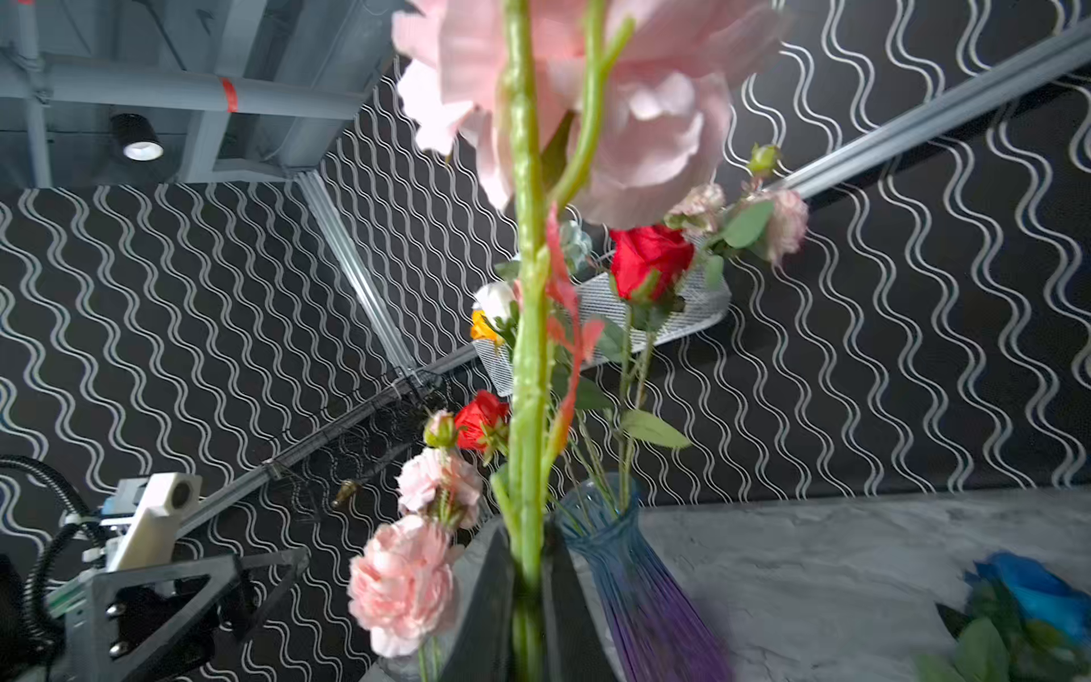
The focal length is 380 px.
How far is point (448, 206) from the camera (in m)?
0.787
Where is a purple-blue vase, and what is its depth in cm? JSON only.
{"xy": [668, 649], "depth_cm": 37.7}
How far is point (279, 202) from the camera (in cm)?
90.8
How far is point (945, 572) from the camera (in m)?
0.393
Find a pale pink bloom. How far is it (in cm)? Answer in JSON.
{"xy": [403, 578], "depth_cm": 23.7}
